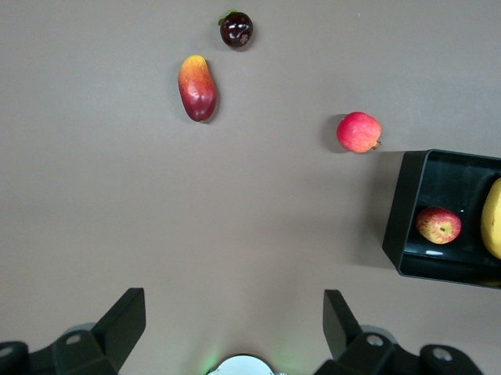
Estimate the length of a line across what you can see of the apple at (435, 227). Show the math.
True size ≈ 6.9 cm
Edge pixels: (429, 241), (445, 209)
Size in the image = √((445 − 429)² + (241 − 209)²) = 36 px
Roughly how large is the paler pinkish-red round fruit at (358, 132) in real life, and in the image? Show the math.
True size ≈ 7.9 cm
Edge pixels: (337, 132), (380, 132)
Size in the image = 380 − 337 = 43 px
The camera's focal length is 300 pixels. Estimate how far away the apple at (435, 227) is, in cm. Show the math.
Distance = focal length × true size / size in the image = 300 × 6.9 / 36 = 57.5 cm
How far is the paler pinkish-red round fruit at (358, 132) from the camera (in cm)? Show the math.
Distance = focal length × true size / size in the image = 300 × 7.9 / 43 = 55.1 cm
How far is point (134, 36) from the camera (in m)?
0.596
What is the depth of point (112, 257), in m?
0.691
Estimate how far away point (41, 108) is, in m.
0.629
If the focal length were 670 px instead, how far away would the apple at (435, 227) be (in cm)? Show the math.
Distance = focal length × true size / size in the image = 670 × 6.9 / 36 = 128.4 cm
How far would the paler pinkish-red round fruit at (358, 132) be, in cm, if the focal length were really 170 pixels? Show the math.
Distance = focal length × true size / size in the image = 170 × 7.9 / 43 = 31.2 cm
